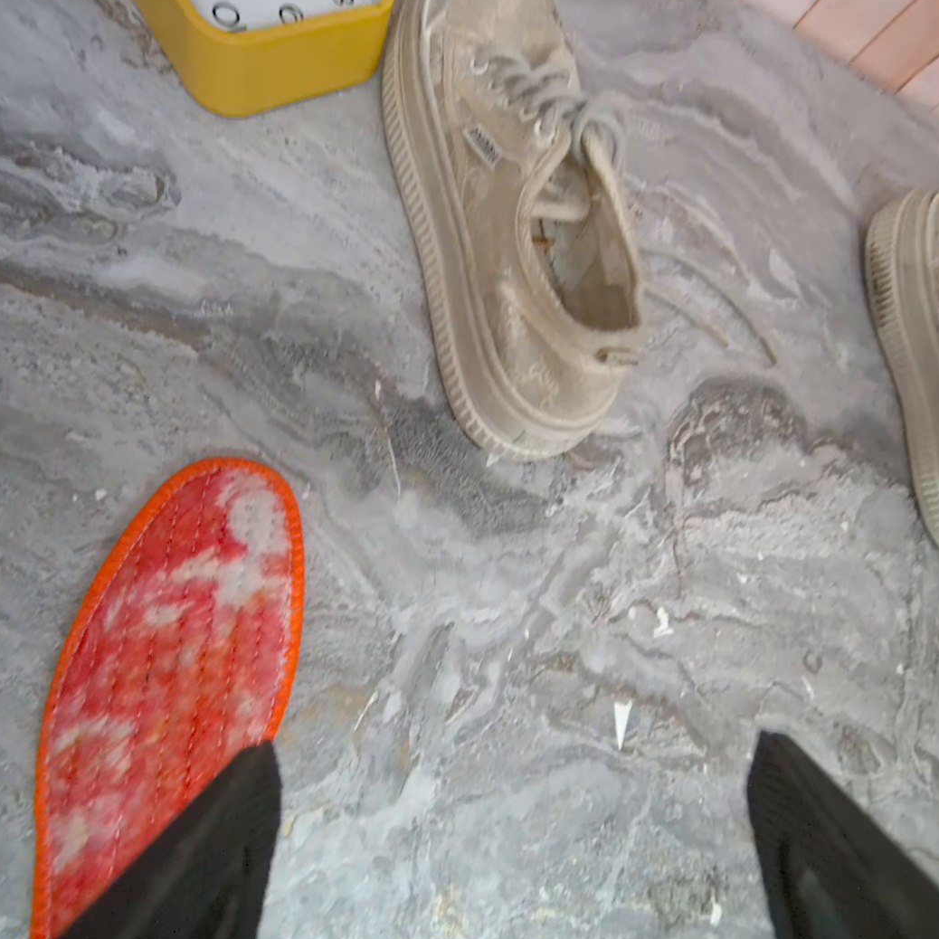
**Question:** In a list sorted by decreasing x-coordinate, would an object exactly at the image centre come after or before the orange-red insole?
**Answer:** before

**Question:** From the camera, which is not to the left of the other, the orange-red insole or the beige sneaker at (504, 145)?
**Answer:** the beige sneaker

